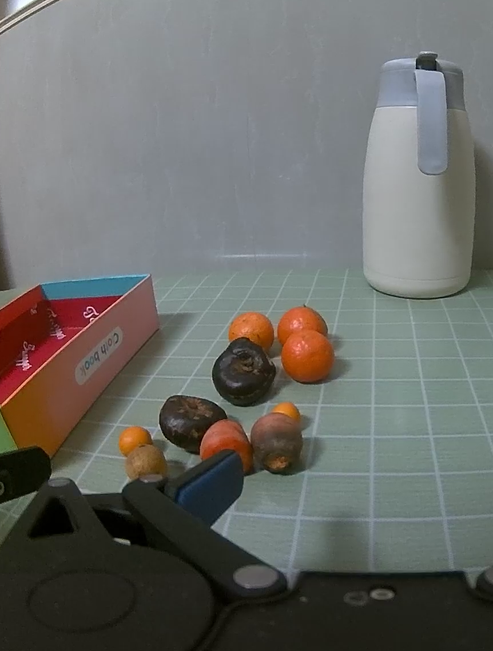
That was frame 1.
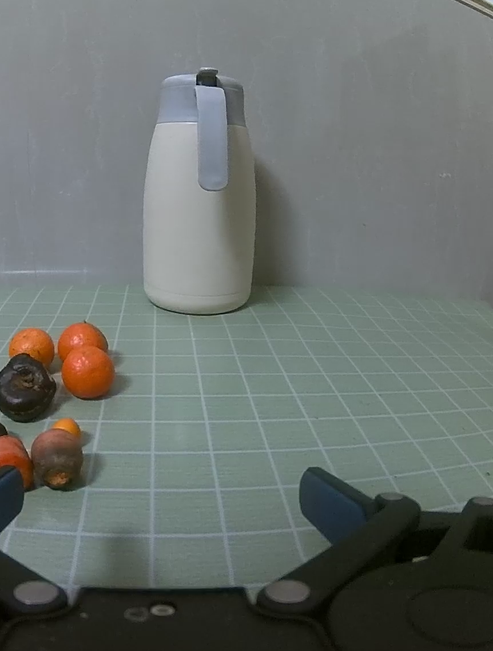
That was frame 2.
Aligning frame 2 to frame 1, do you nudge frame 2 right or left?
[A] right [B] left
A
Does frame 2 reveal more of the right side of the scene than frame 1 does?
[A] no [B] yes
B
